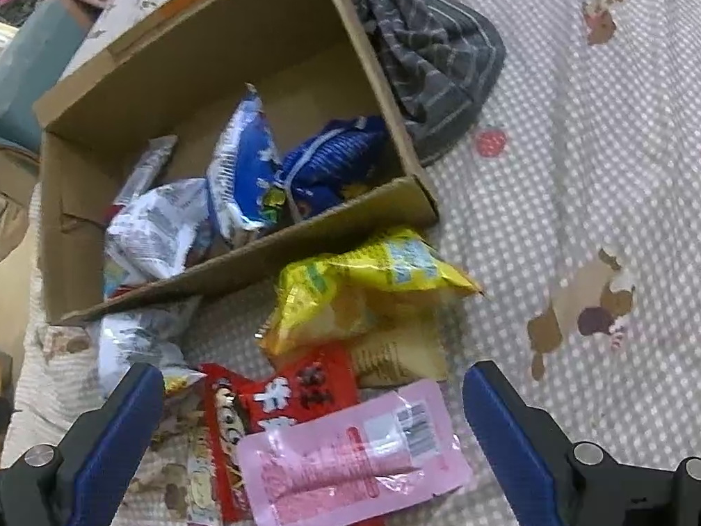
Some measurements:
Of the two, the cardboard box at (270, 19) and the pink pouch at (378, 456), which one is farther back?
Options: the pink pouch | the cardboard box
the cardboard box
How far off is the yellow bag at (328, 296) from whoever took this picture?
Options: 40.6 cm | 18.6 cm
18.6 cm
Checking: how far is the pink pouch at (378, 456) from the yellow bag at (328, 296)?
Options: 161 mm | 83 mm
83 mm
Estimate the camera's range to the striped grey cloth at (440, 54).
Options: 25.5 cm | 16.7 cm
25.5 cm
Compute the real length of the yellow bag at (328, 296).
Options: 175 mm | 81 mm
81 mm
